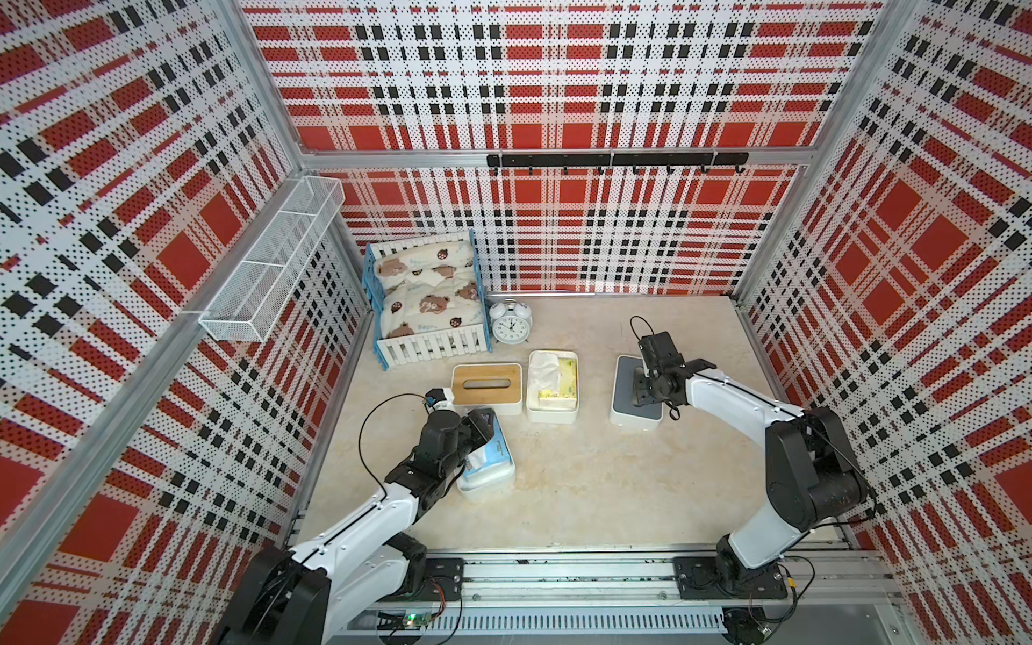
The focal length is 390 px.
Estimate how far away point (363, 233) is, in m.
1.123
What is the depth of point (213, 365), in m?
0.687
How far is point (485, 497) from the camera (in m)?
0.839
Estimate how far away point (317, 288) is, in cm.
101.3
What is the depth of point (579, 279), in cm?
126.3
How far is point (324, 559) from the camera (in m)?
0.450
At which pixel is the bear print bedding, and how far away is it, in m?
(425, 289), 1.133 m
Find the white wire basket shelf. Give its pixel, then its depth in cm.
(251, 300), 70.9 cm
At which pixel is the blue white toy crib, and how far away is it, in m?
(427, 300), 1.091 m
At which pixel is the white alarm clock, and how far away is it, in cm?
(512, 320), 106.1 cm
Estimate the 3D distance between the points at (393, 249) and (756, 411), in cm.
96.2
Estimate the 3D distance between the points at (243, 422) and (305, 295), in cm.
33.3
